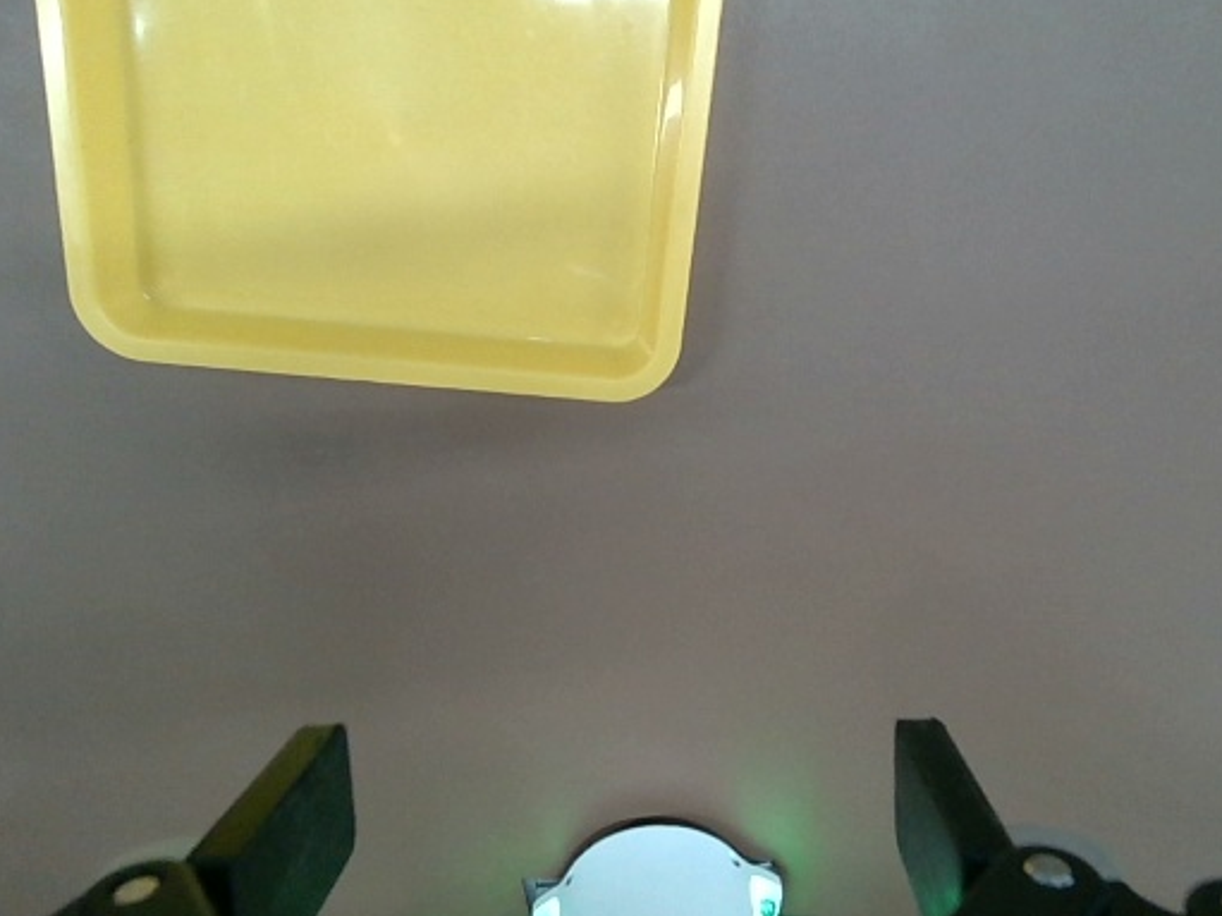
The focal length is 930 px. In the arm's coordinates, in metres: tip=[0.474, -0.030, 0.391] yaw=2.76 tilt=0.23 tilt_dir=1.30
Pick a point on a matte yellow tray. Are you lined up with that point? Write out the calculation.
Matte yellow tray: at (379, 108)
Spot straight below the gripper: (640, 271)
Error right in the picture: about -0.140 m
Error up in the picture: about 0.093 m
Picture right, in the arm's axes = (cos(yaw), sin(yaw)) = (cos(2.76), sin(2.76)) = (-0.928, 0.372)
Picture up, in the arm's axes = (-sin(yaw), cos(yaw)) = (-0.372, -0.928)
Move = error right * picture right + error up * picture up = -0.140 * (-0.928, 0.372) + 0.093 * (-0.372, -0.928) = (0.095, -0.138) m
Goal = tip + move = (0.474, -0.030) + (0.095, -0.138) = (0.569, -0.168) m
Length of the move = sqrt(0.095^2 + (-0.138)^2) = 0.168 m
Lined up (within 0.02 m)? 0.168 >= 0.02, so no
